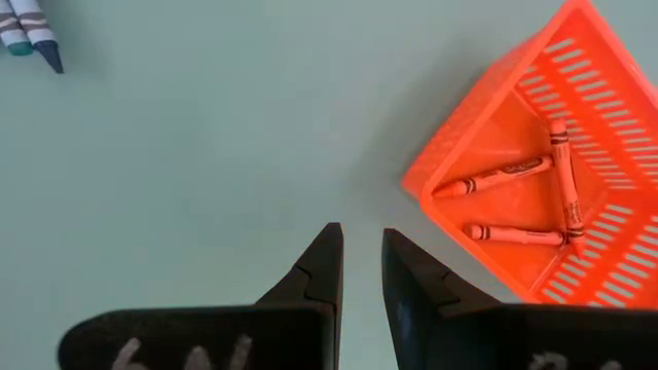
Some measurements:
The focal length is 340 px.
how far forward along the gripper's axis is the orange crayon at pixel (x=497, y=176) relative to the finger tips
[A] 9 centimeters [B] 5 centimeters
A
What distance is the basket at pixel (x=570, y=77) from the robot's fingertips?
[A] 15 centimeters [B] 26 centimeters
A
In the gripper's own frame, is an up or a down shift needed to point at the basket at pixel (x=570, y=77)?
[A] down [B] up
B
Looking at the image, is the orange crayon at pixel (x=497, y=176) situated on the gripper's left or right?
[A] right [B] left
A
